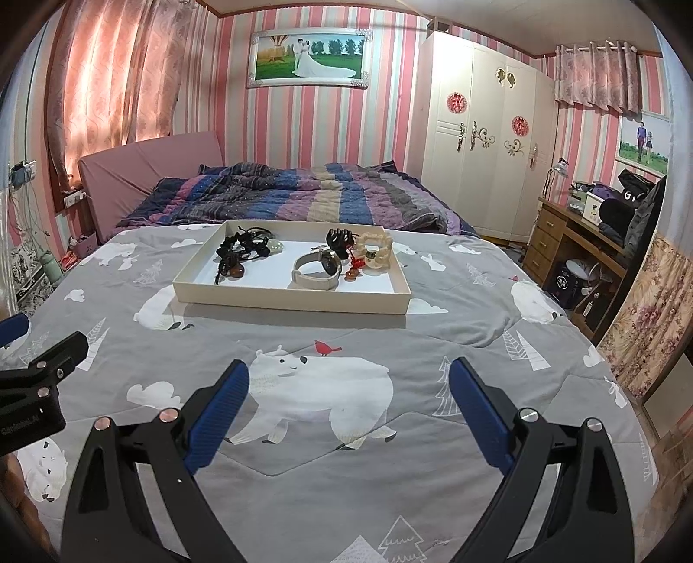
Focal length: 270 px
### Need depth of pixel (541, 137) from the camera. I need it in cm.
About 199.2 centimetres from the camera.

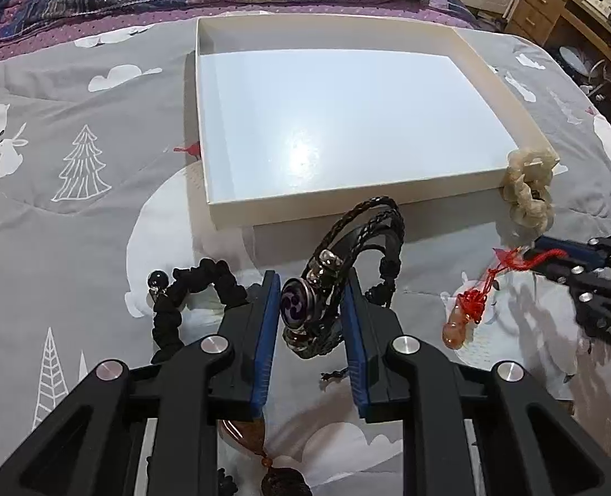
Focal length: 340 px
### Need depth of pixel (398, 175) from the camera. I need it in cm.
About 26.9 centimetres from the camera.

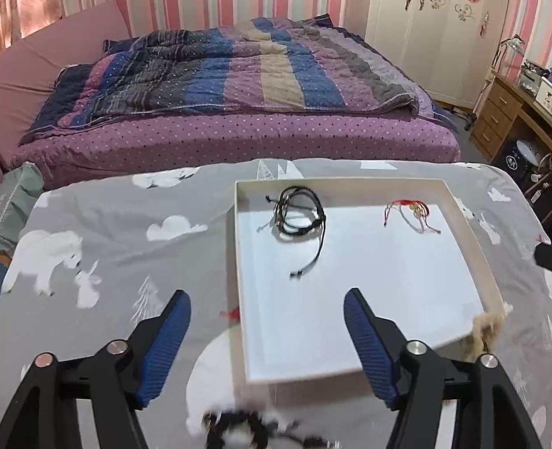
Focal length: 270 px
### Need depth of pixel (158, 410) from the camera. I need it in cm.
About 19.9 centimetres from the camera.

